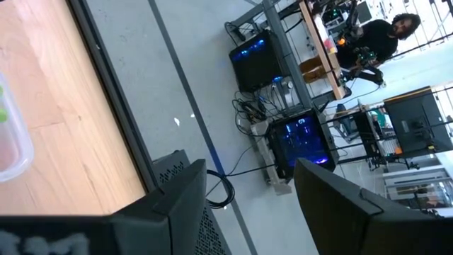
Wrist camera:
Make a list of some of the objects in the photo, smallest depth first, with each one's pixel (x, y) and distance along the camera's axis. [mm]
clear plastic container: [16, 147]; 206 mm
wooden workbench: [82, 163]; 286 mm
coiled black cable: [229, 188]; 1348 mm
wooden workbench: [313, 25]; 2003 mm
black monitor: [415, 117]; 2040 mm
black computer tower: [257, 63]; 2256 mm
black office chair: [346, 127]; 2656 mm

